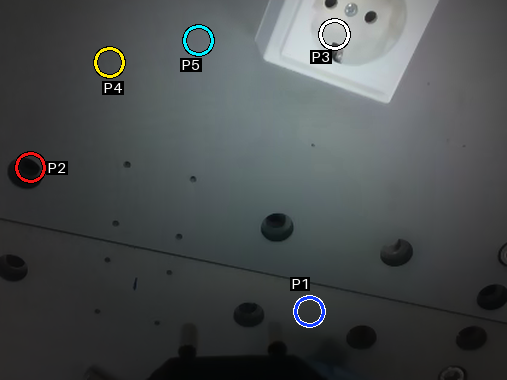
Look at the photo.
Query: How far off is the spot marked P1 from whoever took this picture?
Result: 17.0 in
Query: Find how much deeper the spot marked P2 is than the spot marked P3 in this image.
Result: 2.3 in
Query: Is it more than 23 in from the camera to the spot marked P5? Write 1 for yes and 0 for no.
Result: 0
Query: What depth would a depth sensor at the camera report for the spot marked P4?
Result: 14.5 in
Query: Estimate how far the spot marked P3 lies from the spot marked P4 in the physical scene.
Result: 4.5 in
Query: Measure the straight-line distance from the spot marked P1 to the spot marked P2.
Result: 7.1 in
